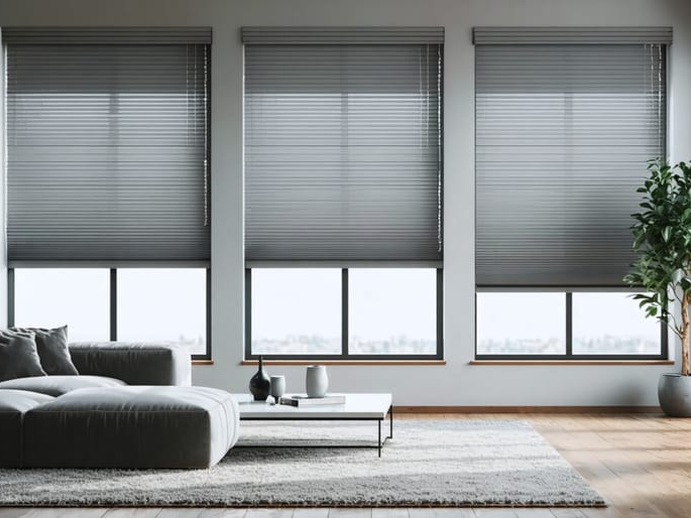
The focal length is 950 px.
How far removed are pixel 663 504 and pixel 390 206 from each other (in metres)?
3.71

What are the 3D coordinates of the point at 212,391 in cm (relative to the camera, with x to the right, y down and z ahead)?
(-77, 77, 550)

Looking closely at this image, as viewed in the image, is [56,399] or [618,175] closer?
[56,399]

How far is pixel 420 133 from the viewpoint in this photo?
24.6 ft

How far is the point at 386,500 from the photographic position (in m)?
4.29

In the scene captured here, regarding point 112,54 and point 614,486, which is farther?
point 112,54

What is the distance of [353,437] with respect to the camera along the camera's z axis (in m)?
6.10

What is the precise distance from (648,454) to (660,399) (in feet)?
5.62

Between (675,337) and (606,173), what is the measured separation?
1.41 meters

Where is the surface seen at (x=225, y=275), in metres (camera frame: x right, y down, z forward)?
(-0.94, 0.13, 7.47)

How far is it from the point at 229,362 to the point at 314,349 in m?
0.68

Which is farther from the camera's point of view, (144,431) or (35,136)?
(35,136)

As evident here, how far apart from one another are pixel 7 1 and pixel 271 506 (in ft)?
16.8

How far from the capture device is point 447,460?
5309 millimetres

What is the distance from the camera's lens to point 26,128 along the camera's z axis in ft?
24.9

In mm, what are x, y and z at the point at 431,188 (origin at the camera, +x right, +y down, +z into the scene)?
(679, -555, 7471)

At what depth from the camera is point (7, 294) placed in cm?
764

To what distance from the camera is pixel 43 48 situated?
7572mm

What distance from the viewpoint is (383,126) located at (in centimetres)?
749

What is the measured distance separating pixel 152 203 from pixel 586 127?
349 centimetres

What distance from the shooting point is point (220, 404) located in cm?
517
